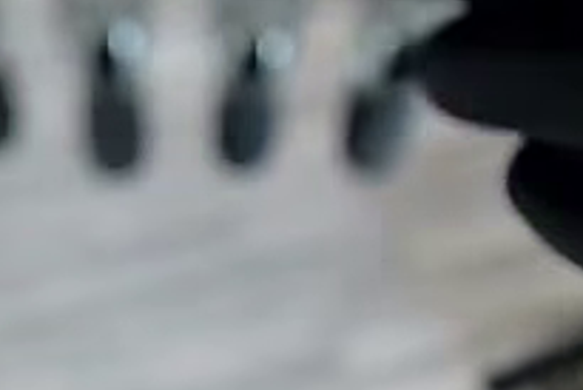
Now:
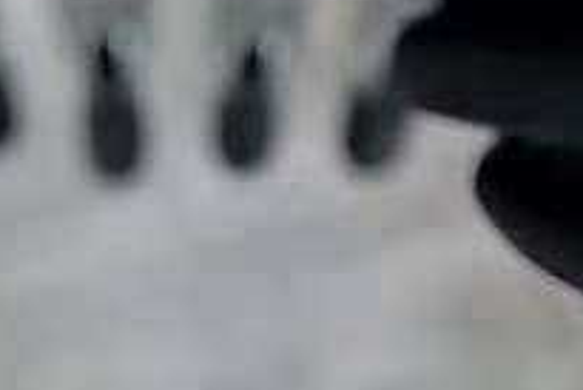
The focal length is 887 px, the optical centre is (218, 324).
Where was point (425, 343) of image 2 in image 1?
[329, 212]
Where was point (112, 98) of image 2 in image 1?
on the gripper
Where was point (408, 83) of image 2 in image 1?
on the gripper
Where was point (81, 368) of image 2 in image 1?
[30, 218]
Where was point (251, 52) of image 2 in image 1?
on the gripper
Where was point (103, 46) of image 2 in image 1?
on the gripper
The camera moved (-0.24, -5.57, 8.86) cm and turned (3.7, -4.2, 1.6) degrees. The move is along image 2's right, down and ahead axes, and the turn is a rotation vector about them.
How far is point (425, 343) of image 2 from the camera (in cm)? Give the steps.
Match in image 1: (329, 212)
Lens distortion: small
With the camera's turn undone = (329, 212) rotated by (-3.7, 4.2, -1.6) degrees = (392, 265)
Parallax in y = 265 - 343 = -78 px
Pixels from centre = 265 - 324 = -59 px
Depth = (focal length · move down - pixels from centre · move ahead) / parallax = (887 · (-5.57) - (-59) · 8.86) / (-78) = (-4940.59 - (-522.74)) / (-78) = -4417.85 / (-78) = 56.6 cm
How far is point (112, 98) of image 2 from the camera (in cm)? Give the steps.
Match in image 1: it moves with the camera, so can't triangulate
Estimated depth ≈ 15.9 cm
